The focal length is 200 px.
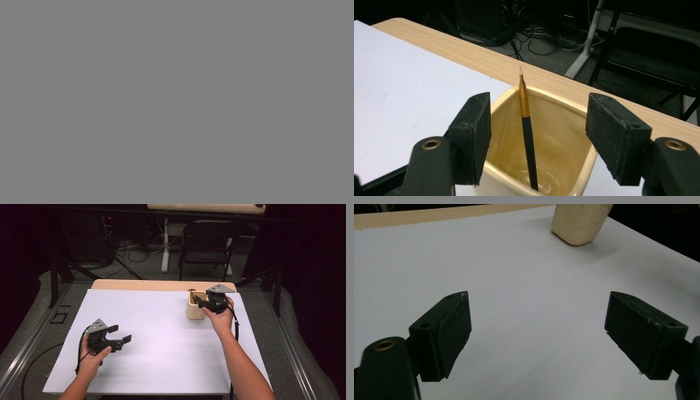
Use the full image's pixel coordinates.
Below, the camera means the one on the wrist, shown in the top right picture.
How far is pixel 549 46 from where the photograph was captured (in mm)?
1768

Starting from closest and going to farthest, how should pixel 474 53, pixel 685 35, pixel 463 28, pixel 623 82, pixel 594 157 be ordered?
pixel 594 157 → pixel 474 53 → pixel 685 35 → pixel 623 82 → pixel 463 28

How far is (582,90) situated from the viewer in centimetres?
38.5

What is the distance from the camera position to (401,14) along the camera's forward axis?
1.331 m

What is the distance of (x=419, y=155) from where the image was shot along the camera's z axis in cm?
6.0

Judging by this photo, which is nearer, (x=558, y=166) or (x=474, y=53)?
(x=558, y=166)

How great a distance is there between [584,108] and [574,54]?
5.291 feet

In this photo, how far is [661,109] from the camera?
1.320 meters

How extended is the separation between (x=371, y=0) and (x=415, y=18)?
0.316m

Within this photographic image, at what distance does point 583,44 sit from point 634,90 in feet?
2.030

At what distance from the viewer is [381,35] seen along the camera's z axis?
1.426ft

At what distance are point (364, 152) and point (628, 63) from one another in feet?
2.974

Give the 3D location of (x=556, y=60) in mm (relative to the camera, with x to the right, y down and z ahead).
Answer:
(229, -297, 1617)

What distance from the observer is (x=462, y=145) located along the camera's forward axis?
7.0 centimetres

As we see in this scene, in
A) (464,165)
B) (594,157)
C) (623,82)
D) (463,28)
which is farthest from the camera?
(463,28)

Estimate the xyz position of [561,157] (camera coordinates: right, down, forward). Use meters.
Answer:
(0.035, 0.060, 0.210)

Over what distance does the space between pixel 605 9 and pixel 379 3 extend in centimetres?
142.0

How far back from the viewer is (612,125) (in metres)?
0.080

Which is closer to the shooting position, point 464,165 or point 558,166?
point 464,165

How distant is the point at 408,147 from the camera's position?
248 millimetres

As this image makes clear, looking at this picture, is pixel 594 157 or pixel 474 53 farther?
pixel 474 53

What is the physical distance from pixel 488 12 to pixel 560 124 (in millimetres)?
1502

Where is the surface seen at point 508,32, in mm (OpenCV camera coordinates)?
(-156, -543, 1676)
